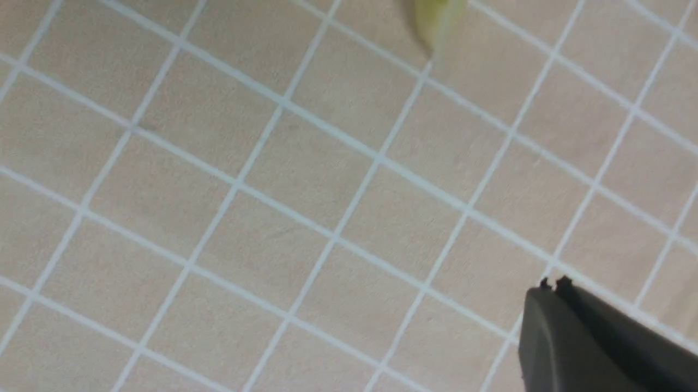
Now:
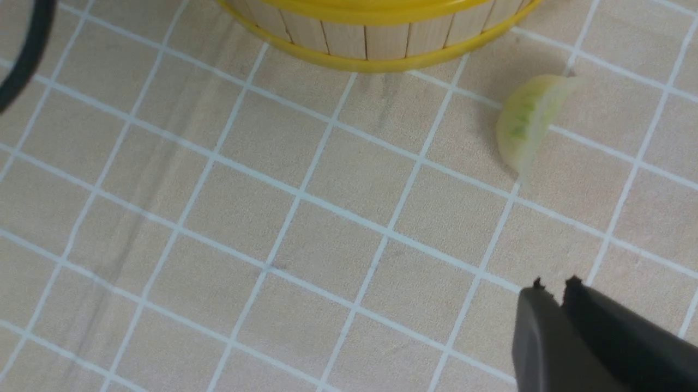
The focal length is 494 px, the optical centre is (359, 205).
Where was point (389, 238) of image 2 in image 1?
[284, 109]
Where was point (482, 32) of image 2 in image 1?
out of view
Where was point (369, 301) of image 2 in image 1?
[255, 178]
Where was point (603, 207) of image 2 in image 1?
[513, 100]
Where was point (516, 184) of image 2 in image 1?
[429, 62]
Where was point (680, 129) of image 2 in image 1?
[600, 27]
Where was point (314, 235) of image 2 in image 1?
[194, 94]
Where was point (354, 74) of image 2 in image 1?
out of view
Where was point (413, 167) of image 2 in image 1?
[319, 27]
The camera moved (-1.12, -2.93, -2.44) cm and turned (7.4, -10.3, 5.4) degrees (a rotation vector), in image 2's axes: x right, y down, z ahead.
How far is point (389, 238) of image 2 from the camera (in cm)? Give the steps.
Match in image 1: (284, 109)
Lens distortion: small
Corrected for the turn = (284, 109) rotated by (-7.4, 10.3, -5.4) degrees = (368, 178)
Parallax in y = 178 − 238 = -60 px
Pixels from centre = 178 − 205 = -27 px
Depth = (focal length × move down − pixels from centre × move ahead) ÷ parallax = (494 × (-2.93) − (-27) × (-2.44)) ÷ (-60) = (-1447.42 − 65.88) ÷ (-60) = -1513.3 ÷ (-60) = 25.2 cm
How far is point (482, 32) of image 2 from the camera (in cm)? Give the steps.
Match in image 1: out of view, so can't triangulate
Depth ≈ 23.9 cm
